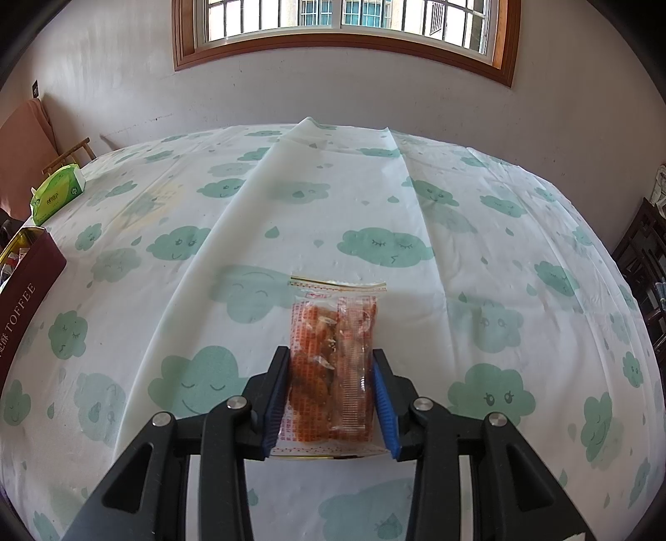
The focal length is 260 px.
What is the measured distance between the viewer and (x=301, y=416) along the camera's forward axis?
102 millimetres

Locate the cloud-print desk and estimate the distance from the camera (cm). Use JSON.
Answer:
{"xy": [478, 199], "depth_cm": 25.5}

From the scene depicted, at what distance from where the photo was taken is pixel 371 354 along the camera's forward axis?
0.371 feet

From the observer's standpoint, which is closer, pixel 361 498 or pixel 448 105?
pixel 361 498

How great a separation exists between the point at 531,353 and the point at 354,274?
0.457 ft

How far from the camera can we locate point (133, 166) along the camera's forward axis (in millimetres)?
332

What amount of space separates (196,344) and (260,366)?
4.2 centimetres

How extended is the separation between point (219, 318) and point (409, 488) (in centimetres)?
13.9

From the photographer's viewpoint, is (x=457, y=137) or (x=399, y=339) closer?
(x=399, y=339)

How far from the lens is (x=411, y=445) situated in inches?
2.52

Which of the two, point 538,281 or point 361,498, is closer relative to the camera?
point 361,498

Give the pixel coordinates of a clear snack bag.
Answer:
(333, 366)

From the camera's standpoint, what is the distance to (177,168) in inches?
11.56

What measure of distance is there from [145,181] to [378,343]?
0.377 metres

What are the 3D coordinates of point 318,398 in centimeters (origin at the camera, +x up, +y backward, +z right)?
(-4.9, -10.5, -0.4)

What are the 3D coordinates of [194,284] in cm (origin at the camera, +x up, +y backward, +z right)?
(0.3, -15.7, -9.0)

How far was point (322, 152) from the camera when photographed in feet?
1.009

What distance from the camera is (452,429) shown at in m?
0.062

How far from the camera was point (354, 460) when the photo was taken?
0.097 meters
